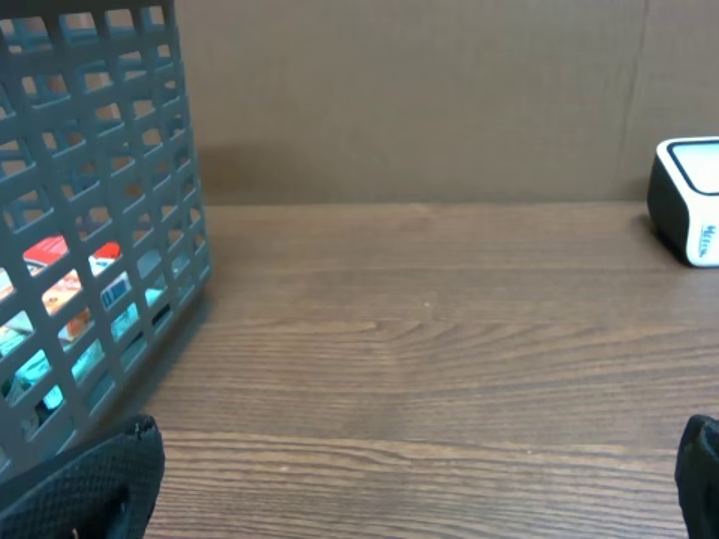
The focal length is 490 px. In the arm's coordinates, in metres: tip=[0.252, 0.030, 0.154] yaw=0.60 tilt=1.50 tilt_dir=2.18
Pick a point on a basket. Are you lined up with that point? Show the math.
Basket: at (66, 159)
Where the gripper would land, going straight down: below the picture
Gap right in the picture ~ -0.178 m
Gap up in the picture ~ 0.176 m
Picture right, in the arm's axes = (cos(yaw), sin(yaw)) = (cos(0.60), sin(0.60)) = (0.825, 0.565)
Picture up, in the arm's axes = (-sin(yaw), cos(yaw)) = (-0.565, 0.825)
Move = gap right * picture right + gap up * picture up = -0.178 * (0.825, 0.565) + 0.176 * (-0.565, 0.825) = (-0.246, 0.045) m
Goal = tip + move = (0.252, 0.030) + (-0.246, 0.045) = (0.006, 0.075) m
Length of the move = sqrt((-0.246)**2 + 0.045**2) = 0.250 m
Lined up (within 0.02 m)? 0.250 >= 0.02, so no
